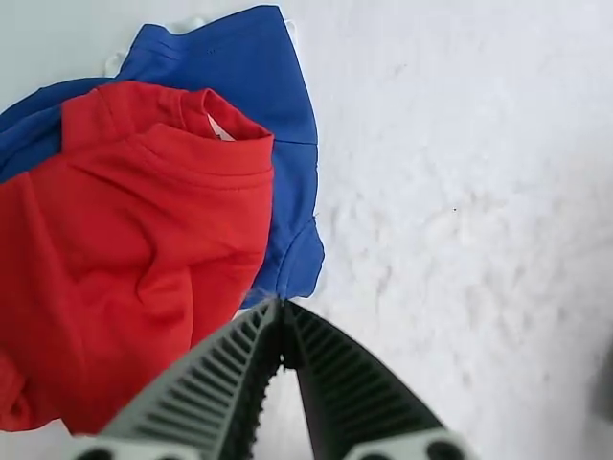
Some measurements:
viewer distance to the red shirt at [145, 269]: 24 cm.
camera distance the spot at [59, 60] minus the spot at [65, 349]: 10 cm.
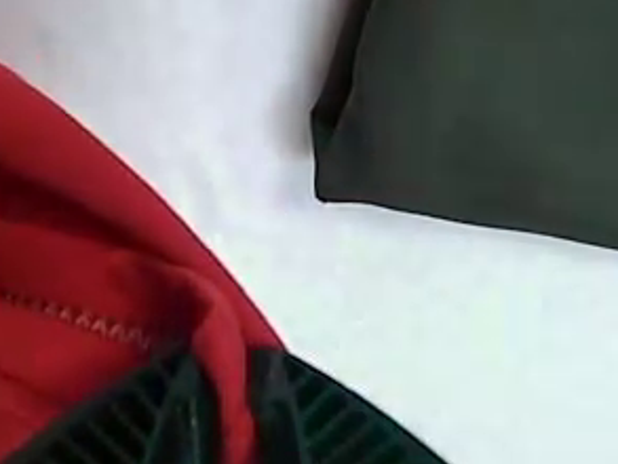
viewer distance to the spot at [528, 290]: 21 cm.
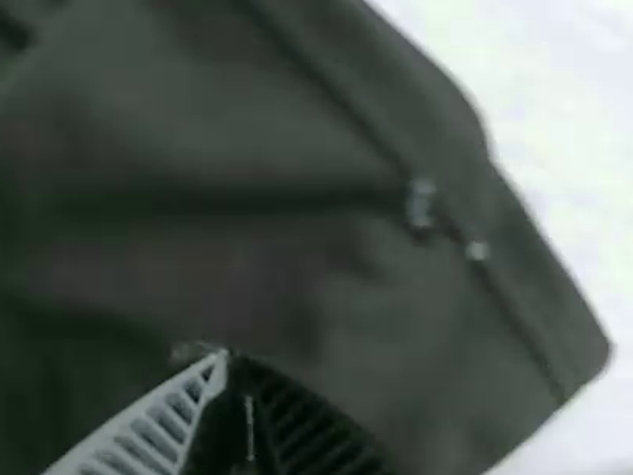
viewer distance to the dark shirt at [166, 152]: 17 cm.
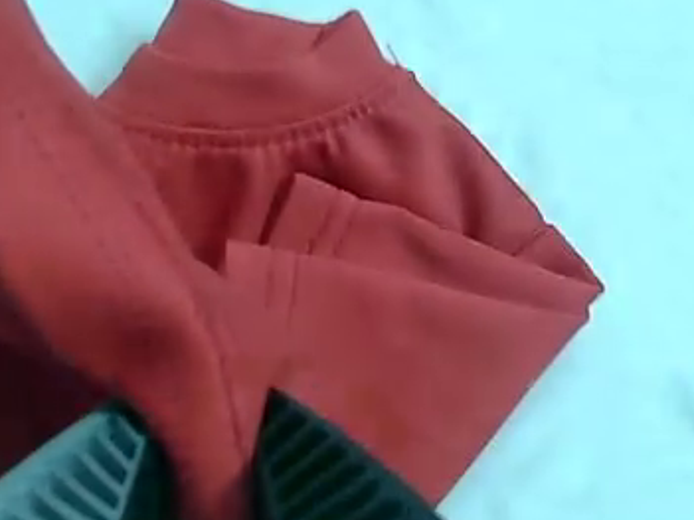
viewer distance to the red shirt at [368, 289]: 18 cm.
